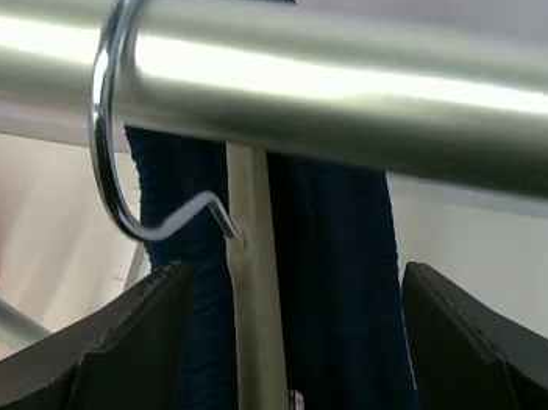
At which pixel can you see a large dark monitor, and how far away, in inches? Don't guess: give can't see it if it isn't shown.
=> can't see it
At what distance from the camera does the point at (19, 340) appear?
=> The distance from the camera to the point at (19, 340) is 17.0 inches.
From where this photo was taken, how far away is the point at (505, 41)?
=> Relative to the camera, the point at (505, 41) sits at a depth of 2.9 inches.
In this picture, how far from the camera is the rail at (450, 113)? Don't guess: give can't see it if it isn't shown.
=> The distance from the camera to the rail at (450, 113) comes out to 2.9 inches.
